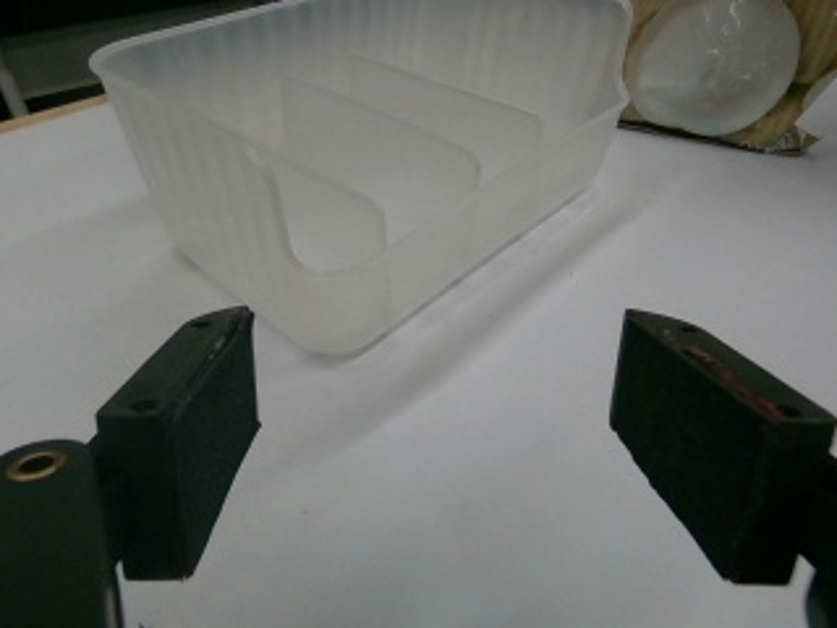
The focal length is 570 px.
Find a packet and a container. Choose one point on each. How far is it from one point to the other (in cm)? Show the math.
Packet: pixel (731, 58), depth: about 34.1 cm
Container: pixel (377, 171), depth: about 26.8 cm
Gap in the image plane: about 23.1 cm
Depth gap = 34.1 - 26.8 = 7.3 cm
Distance = sqrt(gap in the image plane^2 + depth gap^2) = sqrt(23.1^2 + 7.3^2) = 24.2 cm
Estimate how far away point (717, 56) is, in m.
0.343
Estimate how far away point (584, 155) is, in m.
0.288
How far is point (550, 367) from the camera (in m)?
0.225
